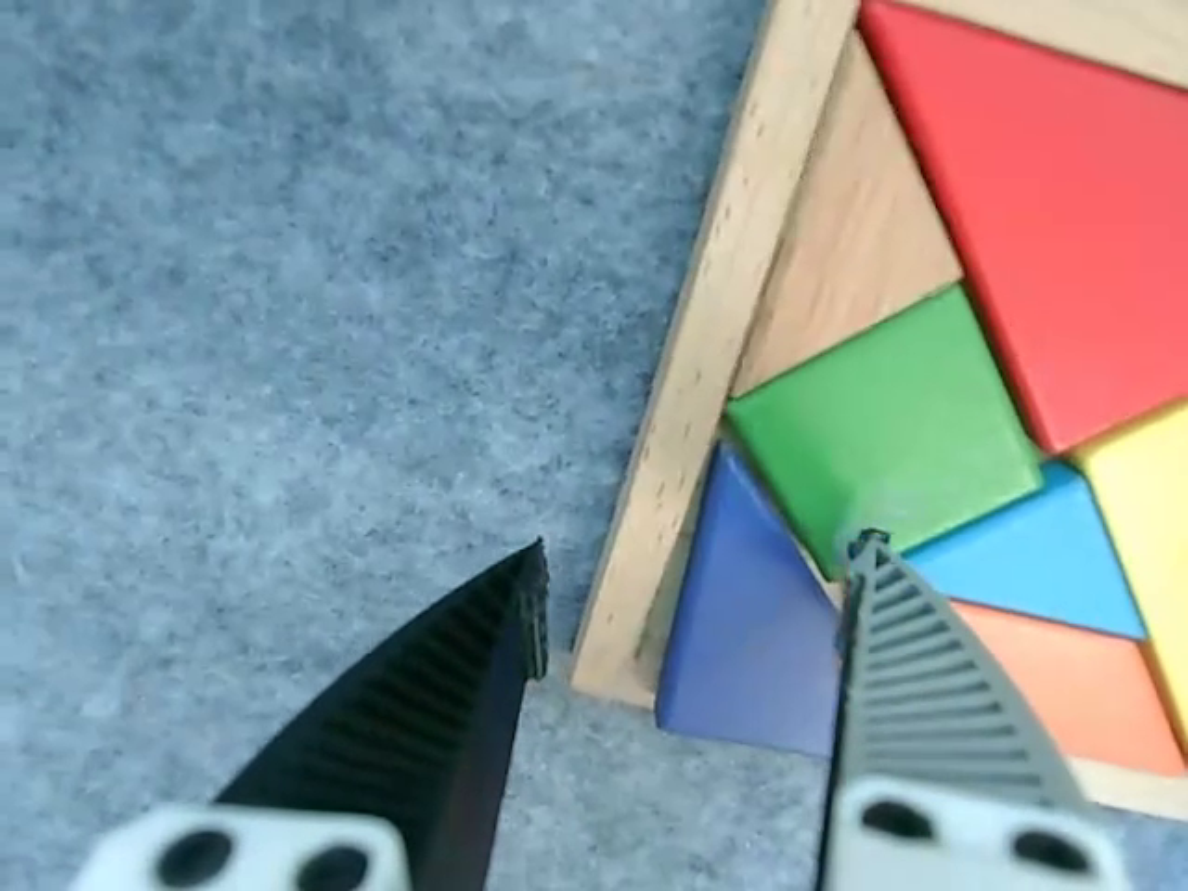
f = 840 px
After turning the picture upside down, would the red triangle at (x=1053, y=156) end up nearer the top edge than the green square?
no
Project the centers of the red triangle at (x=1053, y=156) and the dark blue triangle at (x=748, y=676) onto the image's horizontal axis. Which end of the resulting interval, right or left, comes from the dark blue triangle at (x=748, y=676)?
left
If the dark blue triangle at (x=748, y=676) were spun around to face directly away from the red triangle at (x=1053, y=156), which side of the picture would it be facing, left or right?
left
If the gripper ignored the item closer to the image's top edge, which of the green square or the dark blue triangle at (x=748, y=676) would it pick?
the dark blue triangle
